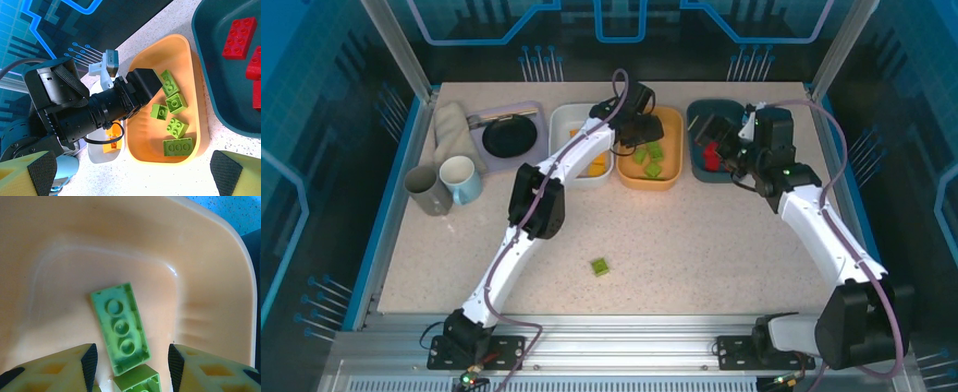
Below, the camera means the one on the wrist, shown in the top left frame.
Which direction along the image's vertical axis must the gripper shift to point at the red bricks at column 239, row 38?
To line up on the red bricks at column 239, row 38, the camera view shows the gripper should go up.
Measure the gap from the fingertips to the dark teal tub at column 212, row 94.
Distance from the claw tips to the dark teal tub at column 212, row 94 is estimated at 7.2 in.
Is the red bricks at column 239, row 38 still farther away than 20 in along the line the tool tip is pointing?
no
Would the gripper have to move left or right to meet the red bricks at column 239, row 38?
Relative to the gripper, the red bricks at column 239, row 38 is on the right.
